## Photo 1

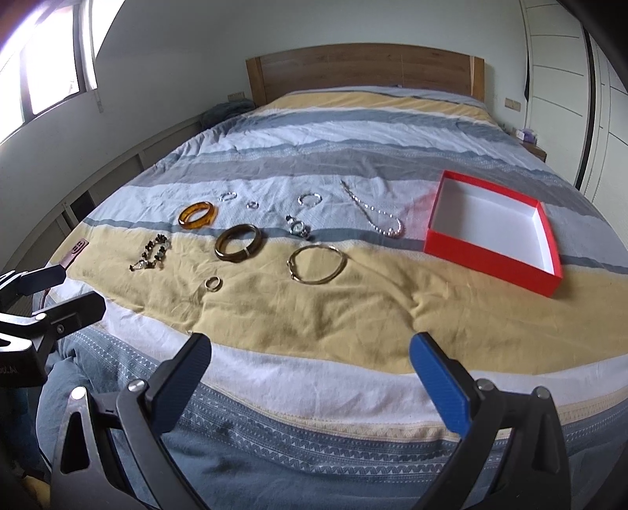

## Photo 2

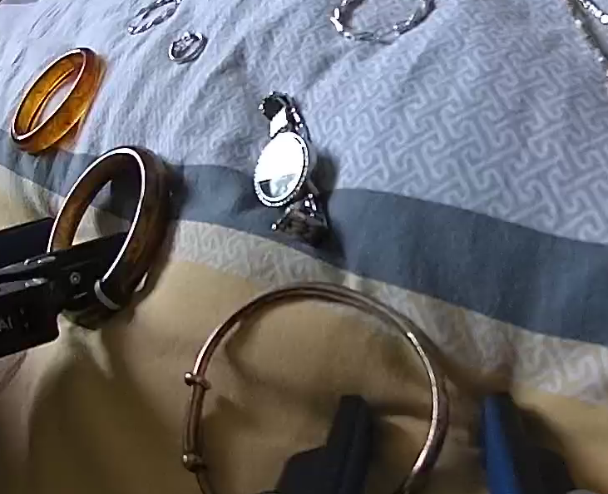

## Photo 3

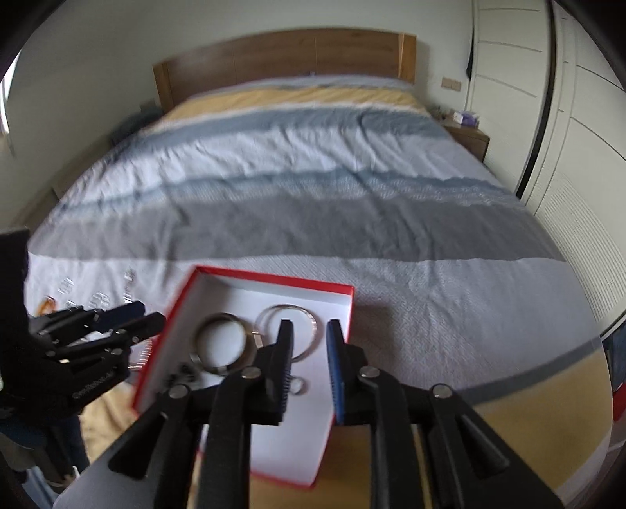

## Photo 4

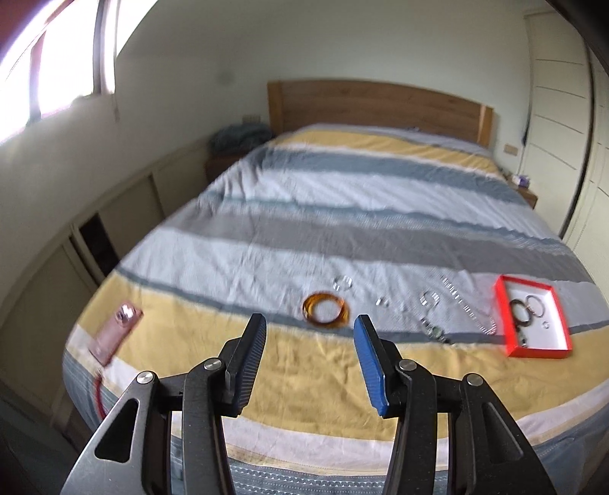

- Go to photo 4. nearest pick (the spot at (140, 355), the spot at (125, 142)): the spot at (140, 355)
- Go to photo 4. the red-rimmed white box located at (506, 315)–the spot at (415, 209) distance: 45.4 cm
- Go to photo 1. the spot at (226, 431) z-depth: 15.1 cm
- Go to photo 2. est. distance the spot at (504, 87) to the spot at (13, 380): 19.9 cm
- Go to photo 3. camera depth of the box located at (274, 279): 27.0 cm
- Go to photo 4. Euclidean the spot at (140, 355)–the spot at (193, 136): 161.5 cm
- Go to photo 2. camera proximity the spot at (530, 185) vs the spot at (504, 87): the spot at (530, 185)
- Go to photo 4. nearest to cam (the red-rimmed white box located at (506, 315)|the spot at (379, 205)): the red-rimmed white box located at (506, 315)
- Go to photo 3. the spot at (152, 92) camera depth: 123.3 cm
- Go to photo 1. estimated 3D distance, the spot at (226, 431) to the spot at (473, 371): 21.9 cm
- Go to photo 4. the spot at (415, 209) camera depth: 70.8 cm
